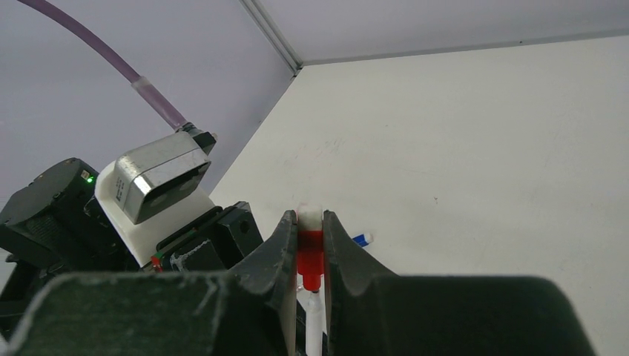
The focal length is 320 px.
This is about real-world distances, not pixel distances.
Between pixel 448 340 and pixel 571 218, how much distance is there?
39.0cm

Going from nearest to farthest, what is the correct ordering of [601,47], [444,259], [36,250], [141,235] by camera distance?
[141,235] → [36,250] → [444,259] → [601,47]

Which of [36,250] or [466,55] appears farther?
[466,55]

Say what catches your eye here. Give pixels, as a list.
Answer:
- white pen (315, 325)
- small blue cap (363, 239)

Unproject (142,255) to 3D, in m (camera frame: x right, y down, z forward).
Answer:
(-0.097, 0.042, 0.178)

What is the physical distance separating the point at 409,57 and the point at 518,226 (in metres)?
0.404

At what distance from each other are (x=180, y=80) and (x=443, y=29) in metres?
0.548

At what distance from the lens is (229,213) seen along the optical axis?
0.684ft

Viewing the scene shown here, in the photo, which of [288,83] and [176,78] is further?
[288,83]

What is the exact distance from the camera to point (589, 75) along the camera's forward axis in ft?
1.335

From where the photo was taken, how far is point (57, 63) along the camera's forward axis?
560 millimetres

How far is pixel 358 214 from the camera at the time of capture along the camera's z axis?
0.471 m

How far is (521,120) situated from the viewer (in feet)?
1.377

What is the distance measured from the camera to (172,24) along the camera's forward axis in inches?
26.48

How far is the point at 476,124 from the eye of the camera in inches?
17.85

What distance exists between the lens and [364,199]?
48.2 centimetres

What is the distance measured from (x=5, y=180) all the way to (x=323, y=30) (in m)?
0.672

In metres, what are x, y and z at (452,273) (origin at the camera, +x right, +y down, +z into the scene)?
(0.155, 0.104, 0.359)
